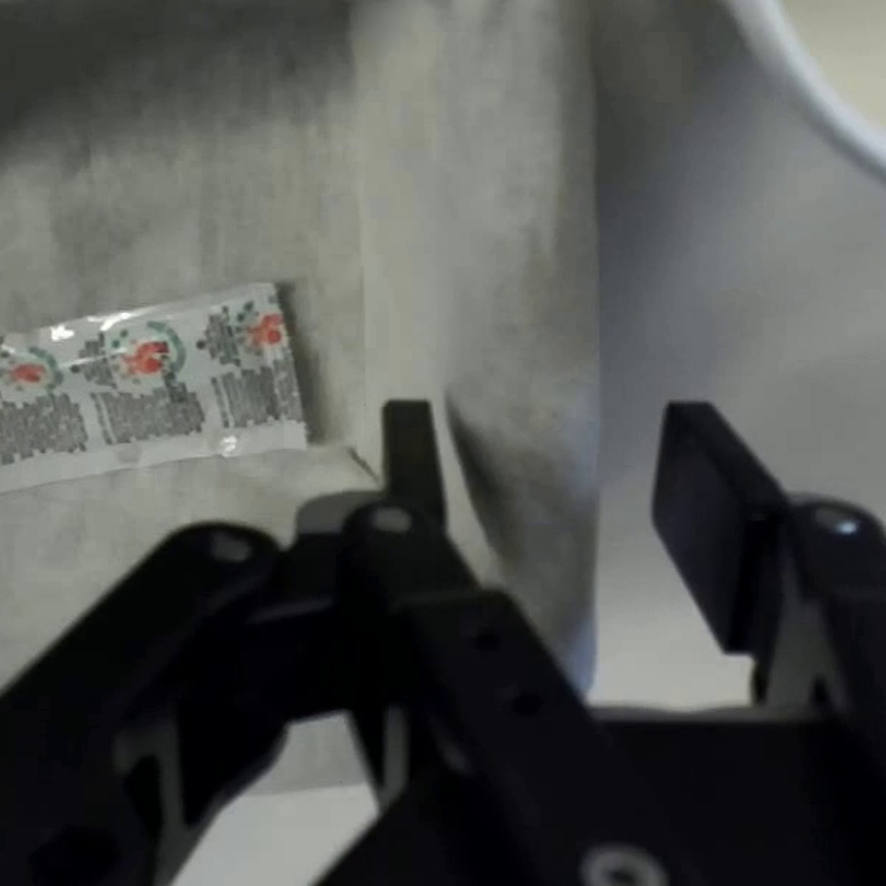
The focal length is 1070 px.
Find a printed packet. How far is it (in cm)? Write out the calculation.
Position in the image: (122, 394)
Edge pixels: (99, 314), (128, 468)
Apparent size = √((128 - 99)² + (468 - 314)²) = 157 px
Real size ≈ 3.4 cm
Depth = focal length × real size / apparent size = 1070 × 3.4 / 157 = 23.2 cm
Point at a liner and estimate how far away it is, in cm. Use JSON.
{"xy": [515, 183], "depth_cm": 13.2}
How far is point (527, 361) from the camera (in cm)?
14.1
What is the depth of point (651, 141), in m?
0.22
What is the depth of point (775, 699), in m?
0.12
